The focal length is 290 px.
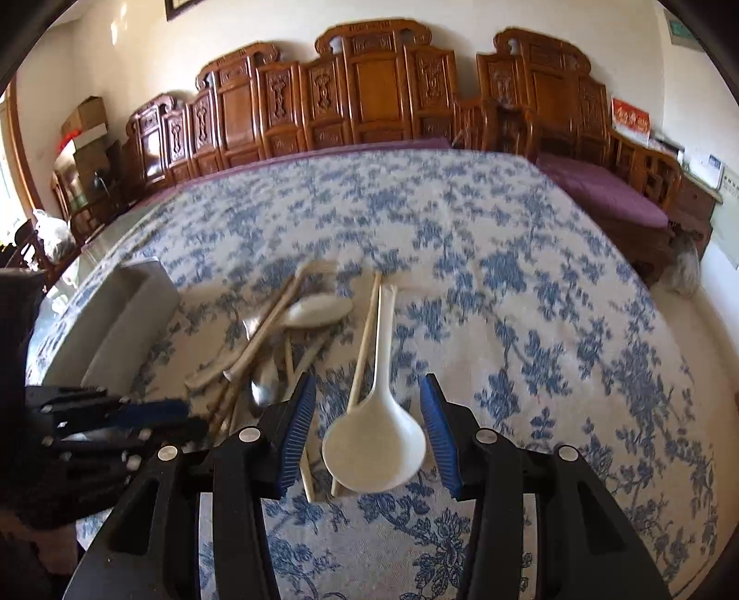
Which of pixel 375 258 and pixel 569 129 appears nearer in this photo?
pixel 375 258

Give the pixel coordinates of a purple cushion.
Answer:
[609,194]

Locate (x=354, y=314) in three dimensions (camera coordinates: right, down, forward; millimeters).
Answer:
(-11, 2, 236)

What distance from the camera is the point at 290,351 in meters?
0.211

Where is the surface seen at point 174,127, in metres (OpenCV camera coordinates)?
(-1.132, -1.077, 1.109)

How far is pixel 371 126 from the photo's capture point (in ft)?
3.492

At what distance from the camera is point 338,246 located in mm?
312

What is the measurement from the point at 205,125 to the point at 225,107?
163 millimetres

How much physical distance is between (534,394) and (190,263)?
1.377ft

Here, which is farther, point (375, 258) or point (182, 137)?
point (182, 137)

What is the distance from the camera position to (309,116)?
1.062m

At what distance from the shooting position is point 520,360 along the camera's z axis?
0.605 feet

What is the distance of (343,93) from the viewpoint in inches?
38.91

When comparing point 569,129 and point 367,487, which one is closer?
point 367,487

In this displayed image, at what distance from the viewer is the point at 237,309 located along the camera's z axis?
0.257 m

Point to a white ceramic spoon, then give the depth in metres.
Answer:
(377, 443), 0.144 metres

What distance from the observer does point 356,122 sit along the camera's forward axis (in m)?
1.058

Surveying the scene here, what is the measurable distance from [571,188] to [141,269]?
976mm

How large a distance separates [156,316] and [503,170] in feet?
1.999
